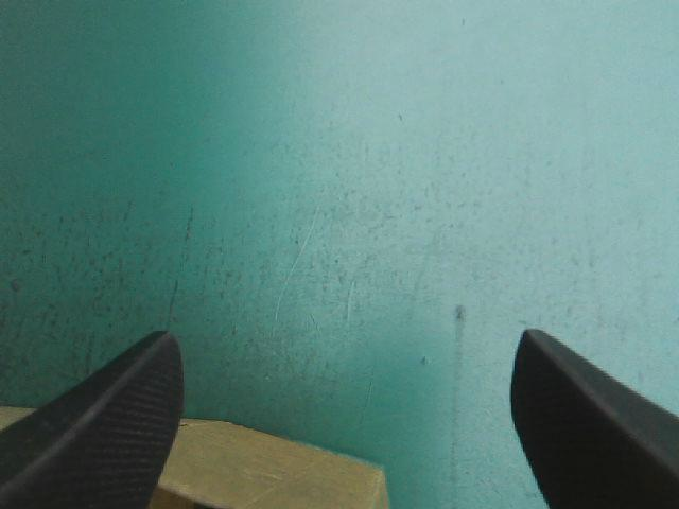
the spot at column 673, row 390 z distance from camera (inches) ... 12.5
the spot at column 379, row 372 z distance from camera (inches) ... 13.3
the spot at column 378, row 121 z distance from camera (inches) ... 14.9
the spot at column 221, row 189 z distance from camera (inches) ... 14.9
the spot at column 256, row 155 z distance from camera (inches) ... 15.1
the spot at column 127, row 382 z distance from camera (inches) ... 3.7
